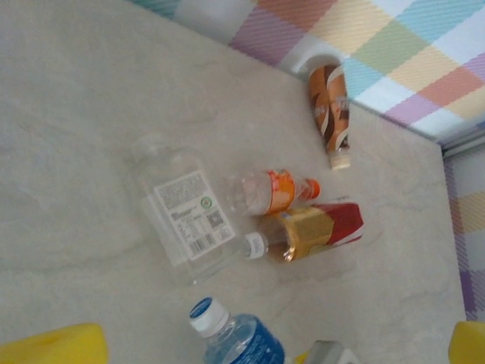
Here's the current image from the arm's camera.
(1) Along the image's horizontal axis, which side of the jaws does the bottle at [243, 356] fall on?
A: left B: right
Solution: A
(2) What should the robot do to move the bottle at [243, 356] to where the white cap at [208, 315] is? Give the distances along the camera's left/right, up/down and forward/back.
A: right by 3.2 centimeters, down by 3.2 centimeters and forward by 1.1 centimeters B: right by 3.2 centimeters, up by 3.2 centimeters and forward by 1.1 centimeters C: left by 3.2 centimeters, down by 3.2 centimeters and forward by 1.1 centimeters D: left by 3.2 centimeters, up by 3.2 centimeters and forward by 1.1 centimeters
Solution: D
